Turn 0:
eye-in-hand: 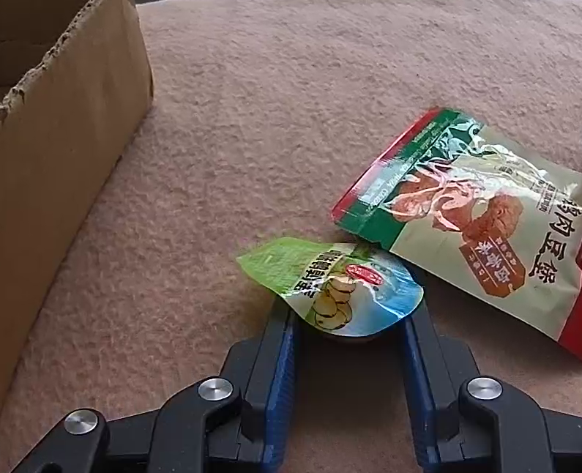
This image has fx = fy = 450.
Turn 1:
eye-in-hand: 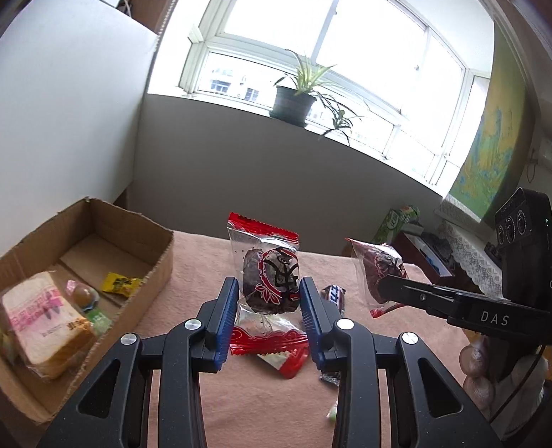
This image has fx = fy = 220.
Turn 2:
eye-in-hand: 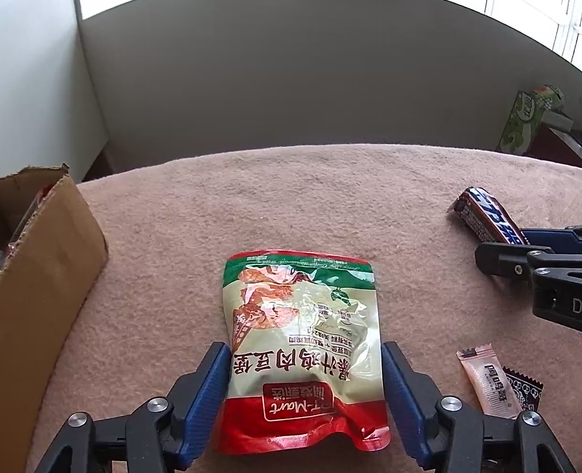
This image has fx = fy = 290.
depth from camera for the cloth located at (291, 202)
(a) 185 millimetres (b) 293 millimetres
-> a
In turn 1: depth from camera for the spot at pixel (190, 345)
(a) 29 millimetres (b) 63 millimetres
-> b
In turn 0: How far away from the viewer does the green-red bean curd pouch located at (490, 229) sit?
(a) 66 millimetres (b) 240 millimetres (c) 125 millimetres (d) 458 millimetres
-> c
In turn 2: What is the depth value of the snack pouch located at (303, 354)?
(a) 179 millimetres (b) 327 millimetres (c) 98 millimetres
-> c
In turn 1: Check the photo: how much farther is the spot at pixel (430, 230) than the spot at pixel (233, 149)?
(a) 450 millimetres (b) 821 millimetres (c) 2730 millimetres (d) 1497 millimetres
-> a
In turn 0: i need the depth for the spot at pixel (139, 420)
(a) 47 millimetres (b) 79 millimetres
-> b
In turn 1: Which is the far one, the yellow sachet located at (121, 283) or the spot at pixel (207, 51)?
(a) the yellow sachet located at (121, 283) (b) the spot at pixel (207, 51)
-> b
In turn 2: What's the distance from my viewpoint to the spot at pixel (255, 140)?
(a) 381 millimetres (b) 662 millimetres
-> b
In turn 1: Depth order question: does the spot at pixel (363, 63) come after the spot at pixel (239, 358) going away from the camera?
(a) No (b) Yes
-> b
